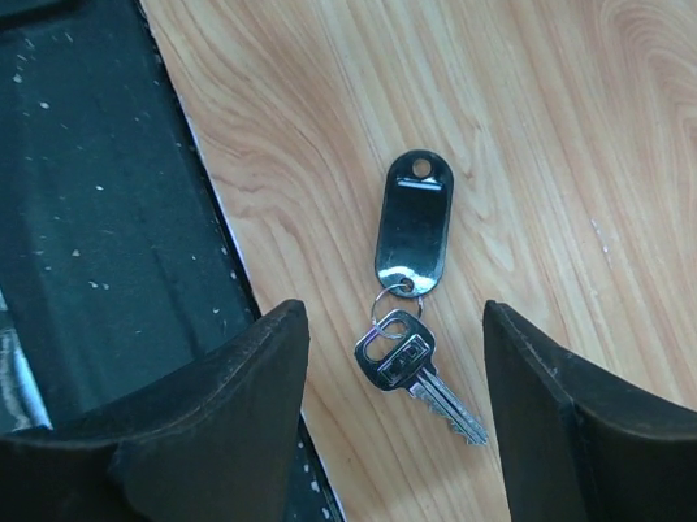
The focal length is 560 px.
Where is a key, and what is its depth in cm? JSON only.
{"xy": [403, 369], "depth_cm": 17.9}
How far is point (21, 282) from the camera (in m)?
0.157
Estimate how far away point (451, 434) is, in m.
0.181
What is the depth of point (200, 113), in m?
0.176
